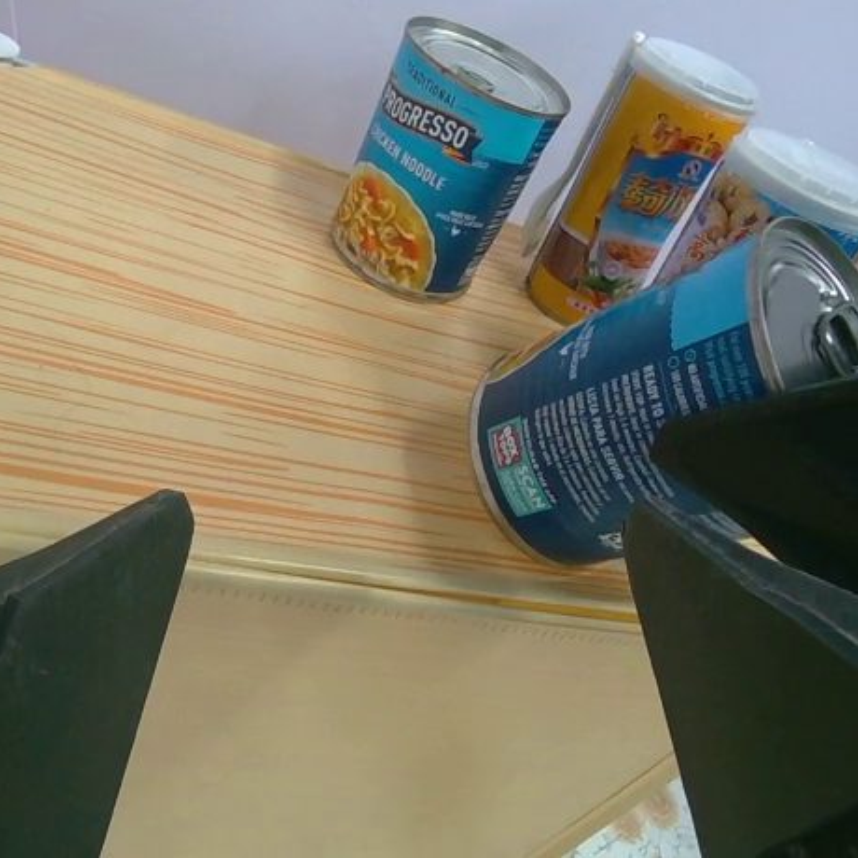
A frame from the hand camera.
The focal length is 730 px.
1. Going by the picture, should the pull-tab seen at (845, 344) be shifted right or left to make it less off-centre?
left
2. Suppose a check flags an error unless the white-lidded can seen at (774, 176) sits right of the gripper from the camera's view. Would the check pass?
yes
